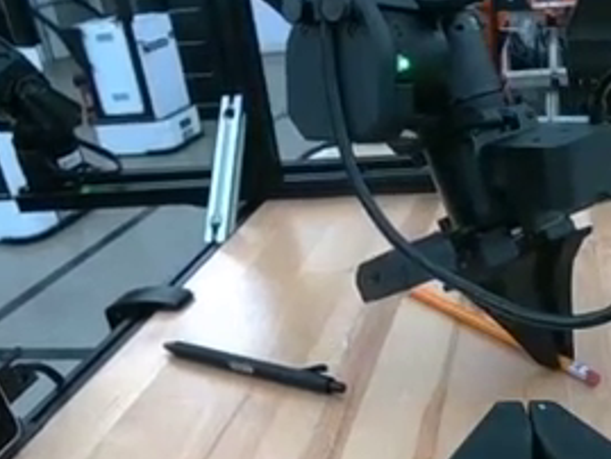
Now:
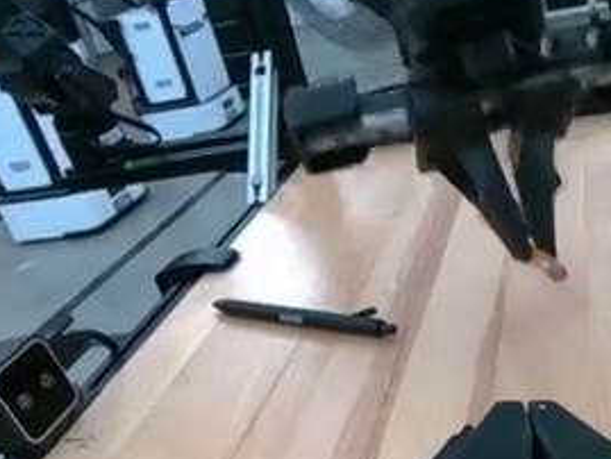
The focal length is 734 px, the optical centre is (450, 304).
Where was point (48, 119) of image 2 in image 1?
[6, 135]
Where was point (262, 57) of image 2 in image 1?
[232, 101]
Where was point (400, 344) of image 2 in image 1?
[348, 402]
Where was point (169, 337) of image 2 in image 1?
[116, 375]
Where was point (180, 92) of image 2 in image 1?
[137, 106]
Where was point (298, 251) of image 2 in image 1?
[252, 297]
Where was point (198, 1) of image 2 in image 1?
[165, 19]
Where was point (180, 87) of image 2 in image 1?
[137, 102]
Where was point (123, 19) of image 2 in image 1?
[86, 28]
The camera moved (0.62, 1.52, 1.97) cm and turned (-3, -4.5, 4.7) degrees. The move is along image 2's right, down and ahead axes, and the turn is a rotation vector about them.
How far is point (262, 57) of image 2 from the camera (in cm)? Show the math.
Same point in image 1: (232, 101)
Lens distortion: small
Without the rotation = (232, 101) rotated by (3, 4.5, -4.7) degrees = (273, 80)
Disparity in y = 80 - 57 = 23 px
Pixels from centre = 80 - 304 = -224 px
Depth = (focal length × move down - pixels from centre × move ahead) / disparity = (734 × 1.52 - (-224) × 1.97) / 23 = (1115.68 - (-441.28)) / 23 = 1556.96 / 23 = 67.7 cm
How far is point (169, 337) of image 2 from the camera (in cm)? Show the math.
Same point in image 1: (116, 375)
Lens distortion: small
Without the rotation = (116, 375) rotated by (3, 4.5, -4.7) degrees = (190, 359)
Disparity in y = 359 - 337 = 22 px
Pixels from centre = 359 - 304 = 55 px
Depth = (focal length × move down - pixels from centre × move ahead) / disparity = (734 × 1.52 - 55 × 1.97) / 22 = (1115.68 - 108.35) / 22 = 1007.33 / 22 = 45.8 cm
